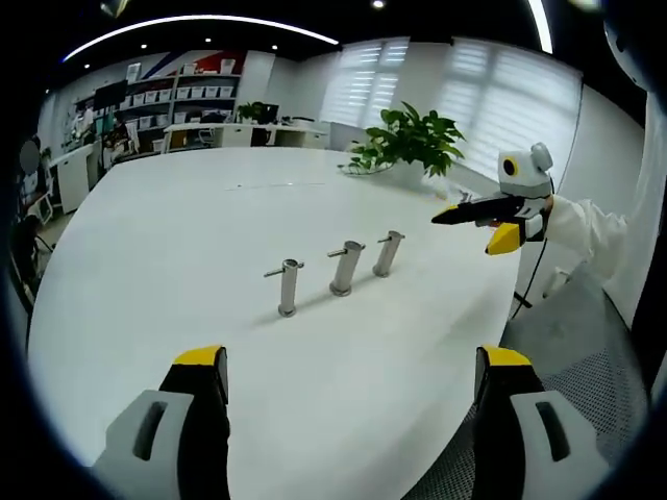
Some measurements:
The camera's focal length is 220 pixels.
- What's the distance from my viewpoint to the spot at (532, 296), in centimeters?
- 169.2 cm.
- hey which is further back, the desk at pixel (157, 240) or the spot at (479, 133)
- The spot at (479, 133).
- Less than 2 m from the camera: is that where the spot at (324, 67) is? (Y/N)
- N.
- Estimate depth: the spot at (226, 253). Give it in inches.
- 10.5 in.
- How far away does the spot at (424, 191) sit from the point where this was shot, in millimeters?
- 928 mm.
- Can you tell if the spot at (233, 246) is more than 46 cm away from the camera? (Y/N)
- N.
